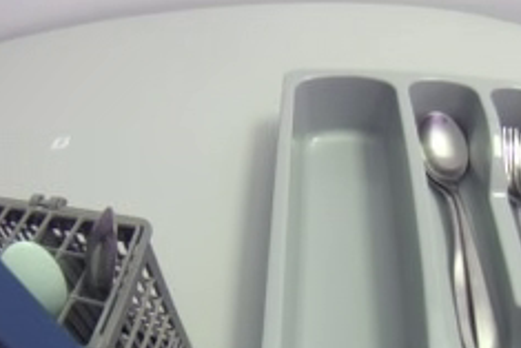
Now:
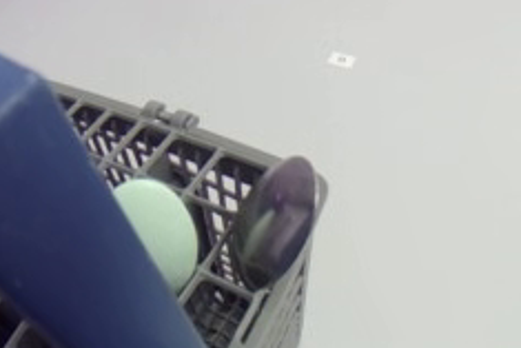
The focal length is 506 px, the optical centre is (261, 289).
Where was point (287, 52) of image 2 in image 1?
[22, 151]
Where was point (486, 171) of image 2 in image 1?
[164, 184]
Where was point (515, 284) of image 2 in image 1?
[186, 259]
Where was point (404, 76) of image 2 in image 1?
[105, 137]
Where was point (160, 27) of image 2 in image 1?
out of view
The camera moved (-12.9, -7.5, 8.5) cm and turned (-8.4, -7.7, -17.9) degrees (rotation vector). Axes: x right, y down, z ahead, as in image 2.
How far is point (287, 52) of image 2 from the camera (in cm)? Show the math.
Same point in image 1: (22, 151)
Lens distortion: too large to triangulate
Depth by eye ~ 34.6 cm
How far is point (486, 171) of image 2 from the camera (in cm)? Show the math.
Same point in image 1: (164, 184)
Lens distortion: too large to triangulate
Depth by eye ~ 28.9 cm
